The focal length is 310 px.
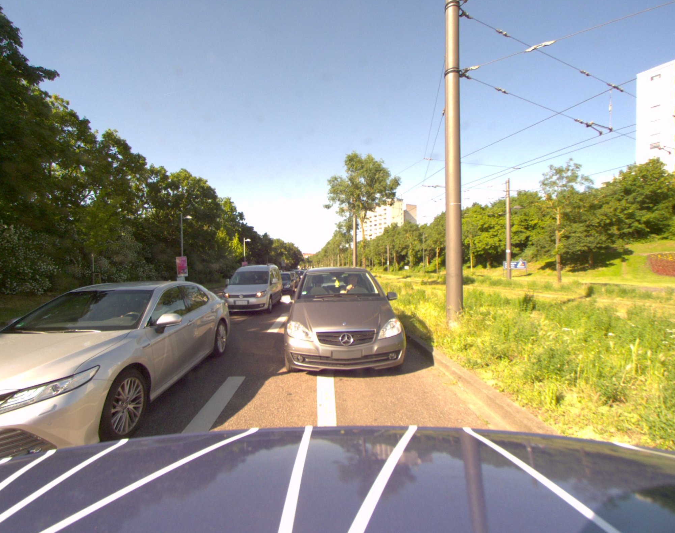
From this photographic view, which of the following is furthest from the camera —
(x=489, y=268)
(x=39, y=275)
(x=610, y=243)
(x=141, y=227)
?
(x=489, y=268)

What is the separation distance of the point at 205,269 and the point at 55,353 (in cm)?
3292

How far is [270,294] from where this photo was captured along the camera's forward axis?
429 inches

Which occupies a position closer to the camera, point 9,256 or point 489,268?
point 9,256

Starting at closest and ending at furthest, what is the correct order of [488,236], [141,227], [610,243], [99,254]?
1. [99,254]
2. [141,227]
3. [610,243]
4. [488,236]

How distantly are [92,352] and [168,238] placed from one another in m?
30.1

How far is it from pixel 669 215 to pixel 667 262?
11293 millimetres

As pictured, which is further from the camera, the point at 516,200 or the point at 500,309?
the point at 516,200

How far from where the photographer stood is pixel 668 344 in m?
5.32

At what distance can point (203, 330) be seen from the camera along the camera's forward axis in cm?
468

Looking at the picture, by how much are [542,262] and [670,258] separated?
1223 centimetres

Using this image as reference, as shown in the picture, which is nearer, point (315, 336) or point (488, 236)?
point (315, 336)

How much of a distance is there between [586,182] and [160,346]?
23740mm

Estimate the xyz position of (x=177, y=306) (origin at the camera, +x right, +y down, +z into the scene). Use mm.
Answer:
(-2346, 573, 4224)

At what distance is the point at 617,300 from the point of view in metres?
14.2

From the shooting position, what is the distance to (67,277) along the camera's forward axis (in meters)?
15.7

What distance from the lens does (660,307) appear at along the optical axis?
12390 millimetres

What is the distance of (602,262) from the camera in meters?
38.5

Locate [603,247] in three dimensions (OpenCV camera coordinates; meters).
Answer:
(27.32, -1.91, 35.02)

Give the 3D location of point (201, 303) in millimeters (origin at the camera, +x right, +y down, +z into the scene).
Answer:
(-2411, 646, 5167)

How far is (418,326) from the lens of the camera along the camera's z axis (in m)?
6.58

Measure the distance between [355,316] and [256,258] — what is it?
68180mm

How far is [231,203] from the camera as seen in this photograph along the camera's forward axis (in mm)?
55322
